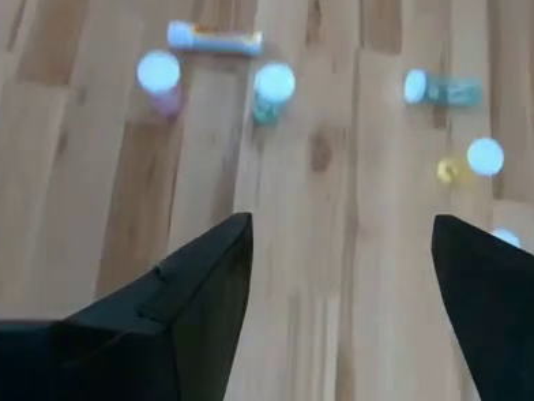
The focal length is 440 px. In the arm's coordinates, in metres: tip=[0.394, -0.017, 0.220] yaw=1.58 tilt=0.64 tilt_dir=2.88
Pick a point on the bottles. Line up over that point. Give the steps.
Bottles: at (271, 87)
Where the gripper would land: (263, 264)
Error right in the picture: about -0.004 m
Error up in the picture: about 0.115 m
Picture right, in the arm's axes = (cos(yaw), sin(yaw)) = (cos(1.58), sin(1.58)) = (-0.009, 1.000)
Picture up, in the arm's axes = (-sin(yaw), cos(yaw)) = (-1.000, -0.009)
Move = error right * picture right + error up * picture up = -0.004 * (-0.009, 1.000) + 0.115 * (-1.000, -0.009) = (-0.115, -0.005) m
Goal = tip + move = (0.394, -0.017) + (-0.115, -0.005) = (0.279, -0.022) m
Length of the move = sqrt((-0.115)^2 + (-0.005)^2) = 0.115 m
Already lined up (within 0.02 m)? 0.115 >= 0.02, so no
